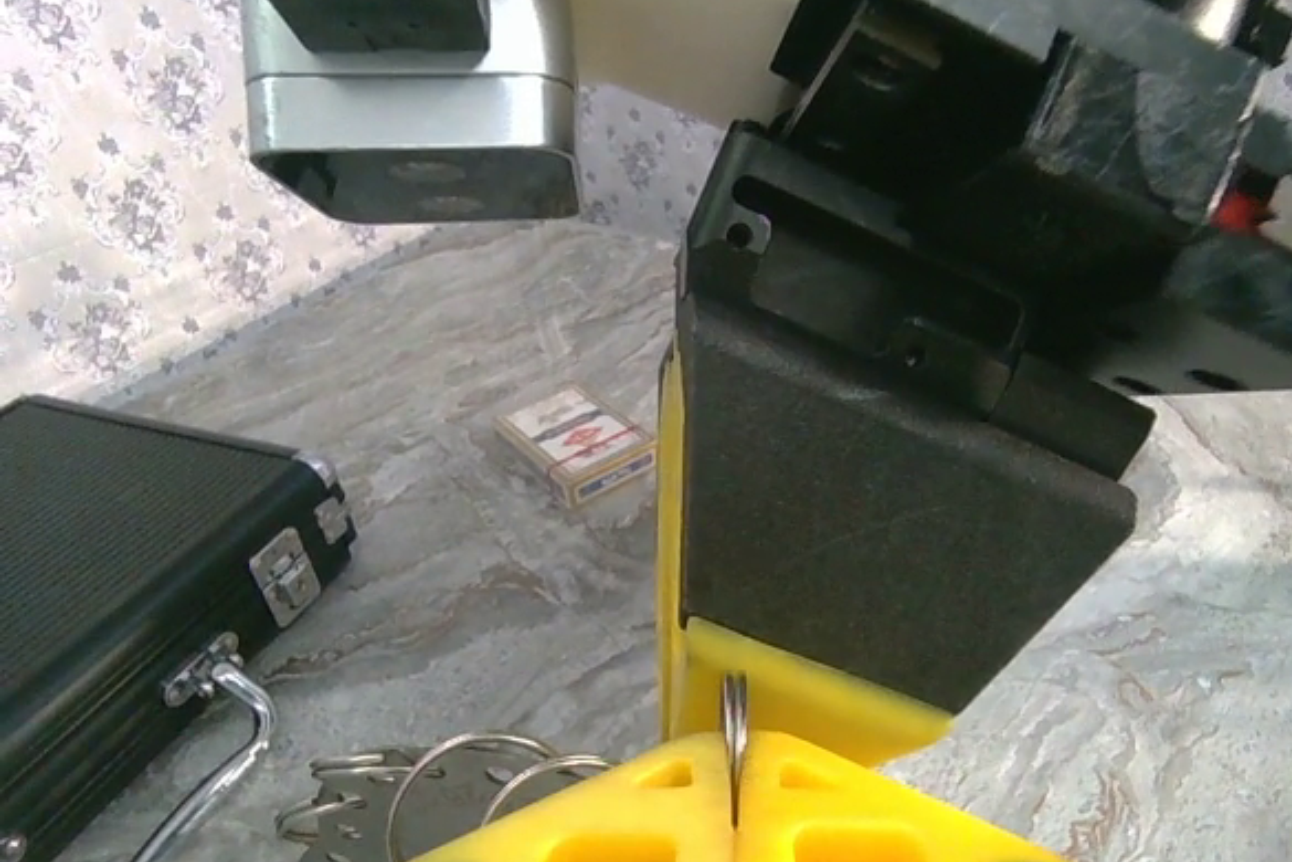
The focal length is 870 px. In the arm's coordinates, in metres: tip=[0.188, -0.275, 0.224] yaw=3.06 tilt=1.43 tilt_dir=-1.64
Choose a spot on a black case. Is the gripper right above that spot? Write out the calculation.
Black case: at (140, 522)
Spot straight below the gripper: below the image
Error right in the image: about -0.256 m
Error up in the image: about 0.226 m
Image right, in the arm's axes = (cos(yaw), sin(yaw)) = (cos(3.06), sin(3.06)) = (-0.997, 0.082)
Image up, in the arm's axes = (-sin(yaw), cos(yaw)) = (-0.082, -0.997)
Move = error right * image right + error up * image up = -0.256 * (-0.997, 0.082) + 0.226 * (-0.082, -0.997) = (0.237, -0.246) m
Goal = tip + move = (0.188, -0.275) + (0.237, -0.246) = (0.425, -0.521) m
Distance to move = sqrt(0.237^2 + (-0.246)^2) = 0.342 m
Lined up (within 0.02 m)? 0.342 >= 0.02, so no
